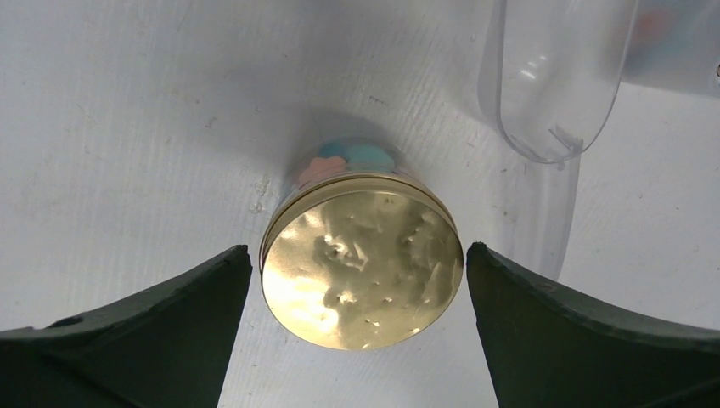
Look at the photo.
> Is the gold lid small enough across to fit a 10 centimeters opening? Yes or no?
Yes
